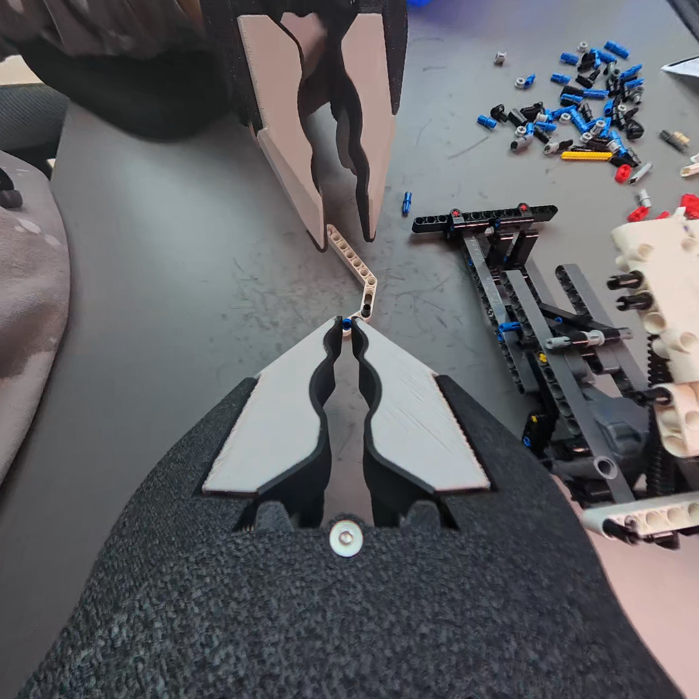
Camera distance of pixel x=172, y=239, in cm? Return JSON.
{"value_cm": 20.0}
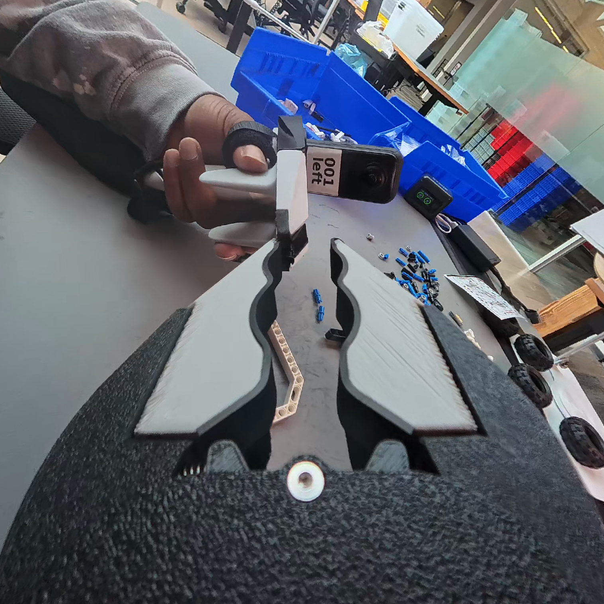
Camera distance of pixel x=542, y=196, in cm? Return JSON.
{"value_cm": 416.9}
